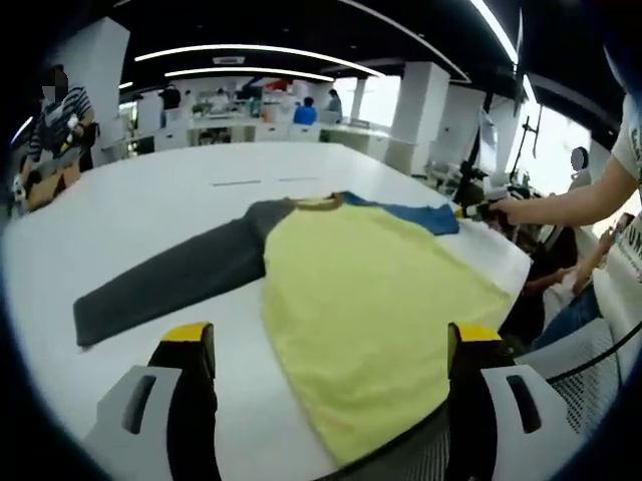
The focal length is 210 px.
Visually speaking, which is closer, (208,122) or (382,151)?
(208,122)

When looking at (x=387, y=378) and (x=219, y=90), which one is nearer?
(x=387, y=378)

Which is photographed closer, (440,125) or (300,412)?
(300,412)

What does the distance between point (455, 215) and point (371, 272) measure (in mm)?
374

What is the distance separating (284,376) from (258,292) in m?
0.107

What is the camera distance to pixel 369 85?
4.807 metres

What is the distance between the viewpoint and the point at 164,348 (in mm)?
64

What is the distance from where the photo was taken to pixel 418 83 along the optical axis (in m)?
3.293

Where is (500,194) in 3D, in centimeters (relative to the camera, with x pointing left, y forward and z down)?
(-40.4, 38.1, -9.7)

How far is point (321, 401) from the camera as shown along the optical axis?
141 mm

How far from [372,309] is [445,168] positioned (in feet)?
11.714

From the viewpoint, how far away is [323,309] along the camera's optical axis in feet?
0.755

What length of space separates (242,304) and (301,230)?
16.6 centimetres

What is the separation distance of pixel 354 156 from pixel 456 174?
2.026m

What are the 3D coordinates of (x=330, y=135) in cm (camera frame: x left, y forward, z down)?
(-0.8, 356.9, -181.4)

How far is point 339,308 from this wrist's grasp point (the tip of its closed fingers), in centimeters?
11.7

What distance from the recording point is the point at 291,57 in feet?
14.185

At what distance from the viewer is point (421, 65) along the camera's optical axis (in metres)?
3.071

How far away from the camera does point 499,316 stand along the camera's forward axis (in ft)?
0.795

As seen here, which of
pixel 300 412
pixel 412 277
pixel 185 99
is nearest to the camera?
pixel 300 412

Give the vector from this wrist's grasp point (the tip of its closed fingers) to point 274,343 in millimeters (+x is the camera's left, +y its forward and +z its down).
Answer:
(52, 60, 54)

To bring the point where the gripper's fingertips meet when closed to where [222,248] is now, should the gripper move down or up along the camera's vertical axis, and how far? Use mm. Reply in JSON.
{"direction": "up", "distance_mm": 32}

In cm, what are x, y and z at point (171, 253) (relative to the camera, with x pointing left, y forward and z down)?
(23.6, 25.2, 2.6)

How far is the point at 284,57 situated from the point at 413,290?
661.6cm

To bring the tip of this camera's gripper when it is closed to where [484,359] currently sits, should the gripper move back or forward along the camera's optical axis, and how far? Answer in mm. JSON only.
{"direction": "back", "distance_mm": 63}

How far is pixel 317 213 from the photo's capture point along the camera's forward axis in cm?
41.1

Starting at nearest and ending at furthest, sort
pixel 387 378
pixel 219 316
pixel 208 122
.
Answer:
pixel 387 378 < pixel 219 316 < pixel 208 122
